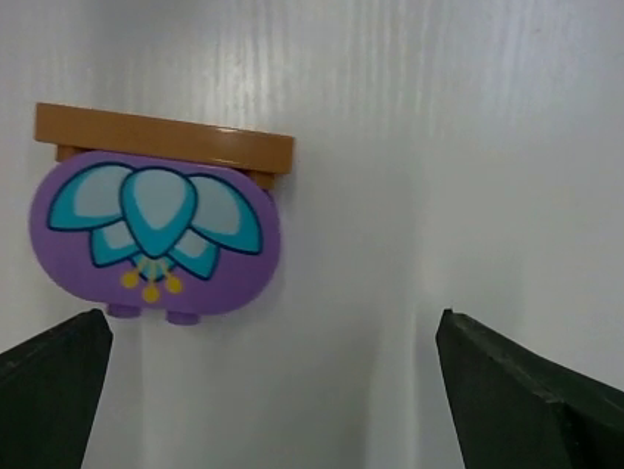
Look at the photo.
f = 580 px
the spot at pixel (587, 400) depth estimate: 88 millimetres
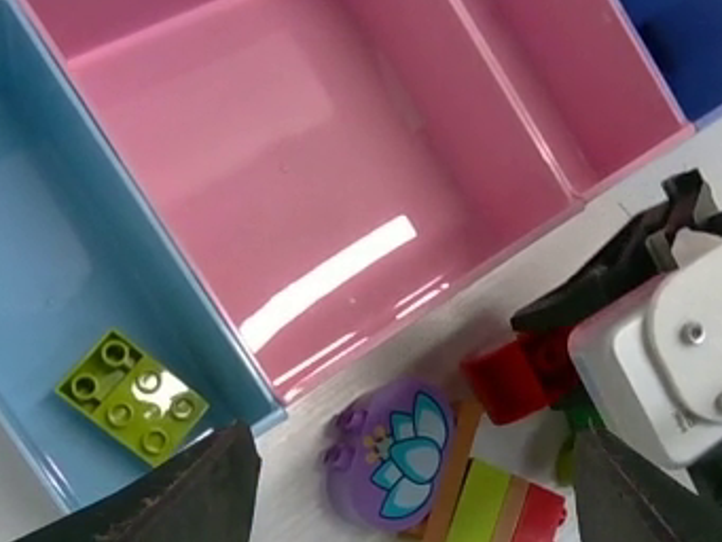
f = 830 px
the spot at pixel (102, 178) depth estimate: 304 millimetres
